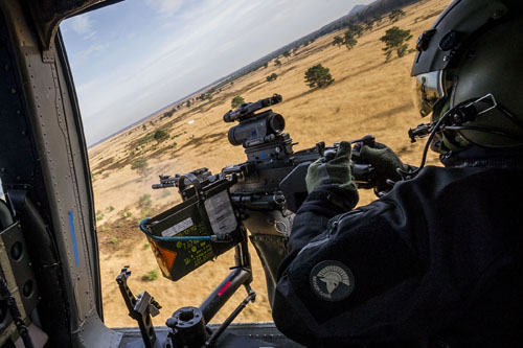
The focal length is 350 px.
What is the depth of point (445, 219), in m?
0.43
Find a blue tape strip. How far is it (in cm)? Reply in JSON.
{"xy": [73, 238], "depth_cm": 98.8}
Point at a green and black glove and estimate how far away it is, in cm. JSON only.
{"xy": [332, 170], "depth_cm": 68.2}
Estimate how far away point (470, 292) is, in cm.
41.9
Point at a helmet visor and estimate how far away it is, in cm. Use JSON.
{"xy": [428, 91], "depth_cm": 65.4}
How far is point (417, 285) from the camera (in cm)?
43.3
